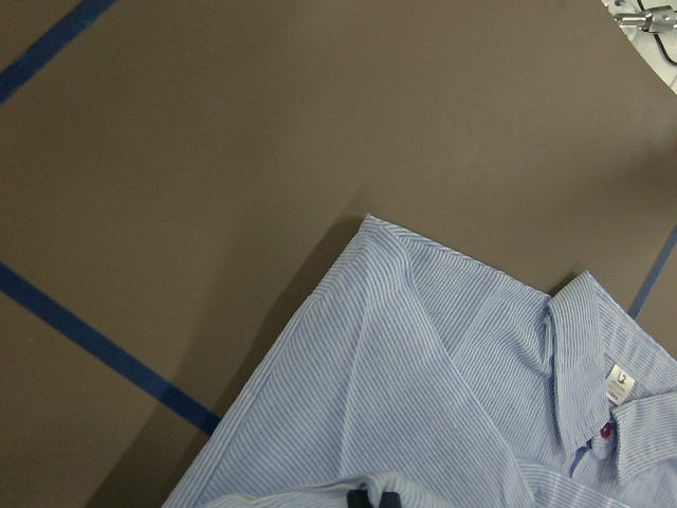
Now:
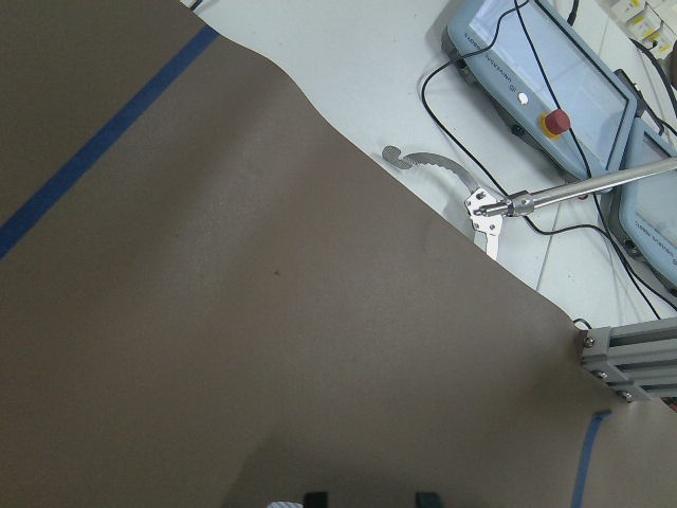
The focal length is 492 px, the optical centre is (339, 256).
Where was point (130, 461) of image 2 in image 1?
[294, 112]
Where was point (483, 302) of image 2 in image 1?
[609, 77]
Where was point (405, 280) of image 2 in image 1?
[540, 34]
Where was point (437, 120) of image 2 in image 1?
out of view
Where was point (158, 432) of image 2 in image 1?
[316, 96]
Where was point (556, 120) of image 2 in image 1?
out of view
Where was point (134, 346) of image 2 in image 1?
[304, 20]
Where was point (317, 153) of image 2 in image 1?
out of view
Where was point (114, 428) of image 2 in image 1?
[284, 81]
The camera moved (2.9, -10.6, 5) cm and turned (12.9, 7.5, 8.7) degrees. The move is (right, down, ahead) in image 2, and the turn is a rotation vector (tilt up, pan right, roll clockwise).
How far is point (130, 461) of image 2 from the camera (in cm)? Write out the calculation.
Match in image 1: (294, 112)
Lens distortion: small
With the camera's turn undone = (294, 112) rotated by (-12.9, -7.5, -8.7) degrees = (218, 238)
Disparity in y = 238 - 461 = -223 px
Pixels from centre = 238 - 256 = -18 px
Depth = (focal length × move down - pixels from centre × move ahead) / disparity = (492 × (-10.6) - (-18) × 5) / (-223) = (-5215.2 - (-90)) / (-223) = -5125.2 / (-223) = 23.0 cm
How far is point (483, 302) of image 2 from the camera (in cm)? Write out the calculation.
Match in image 1: (609, 77)
Lens distortion: small
With the camera's turn undone = (609, 77) rotated by (-12.9, -7.5, -8.7) degrees = (499, 172)
Disparity in y = 172 - 302 = -130 px
Pixels from centre = 172 - 256 = -84 px
Depth = (focal length × move down - pixels from centre × move ahead) / disparity = (492 × (-10.6) - (-84) × 5) / (-130) = (-5215.2 - (-420)) / (-130) = -4795.2 / (-130) = 36.9 cm
